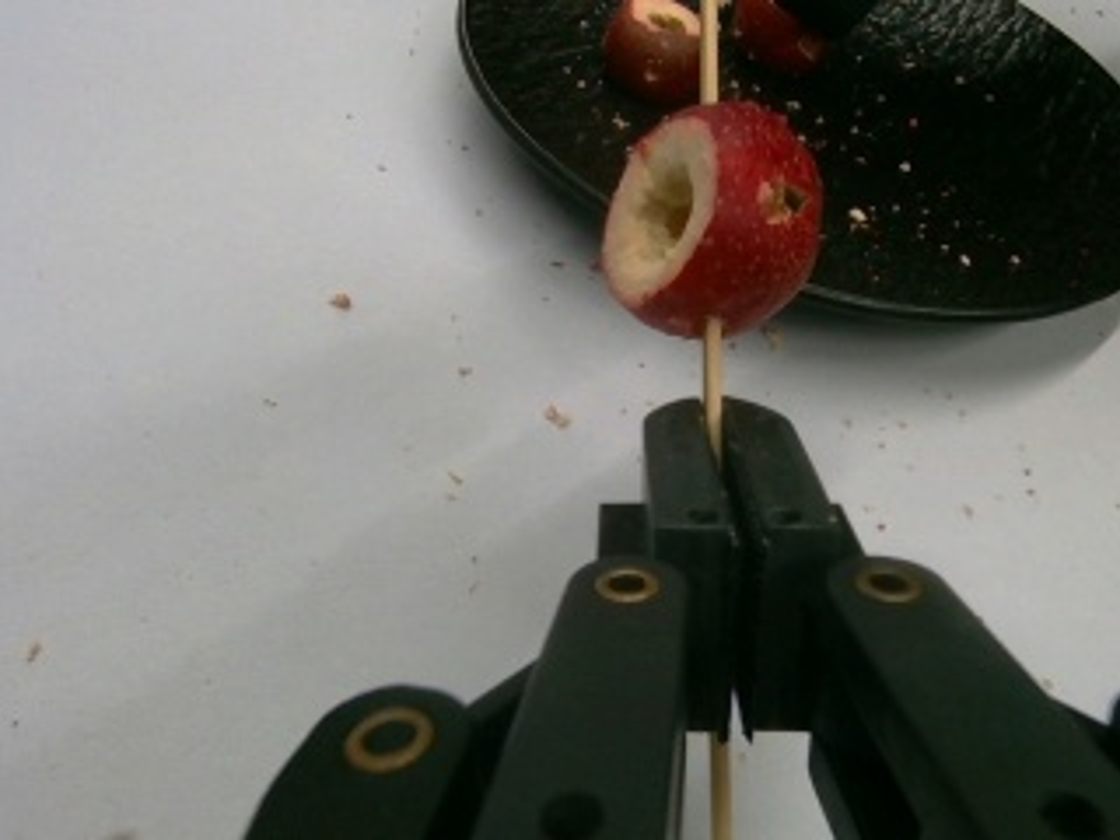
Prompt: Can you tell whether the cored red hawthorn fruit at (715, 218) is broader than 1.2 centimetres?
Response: Yes

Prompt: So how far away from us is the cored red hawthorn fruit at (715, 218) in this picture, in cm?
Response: About 8.5 centimetres

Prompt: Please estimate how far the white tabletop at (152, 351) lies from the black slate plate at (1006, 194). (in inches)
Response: About 8.6 inches

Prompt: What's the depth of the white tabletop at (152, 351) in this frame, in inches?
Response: About 5.9 inches

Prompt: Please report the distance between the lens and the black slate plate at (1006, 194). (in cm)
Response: About 21.5 centimetres

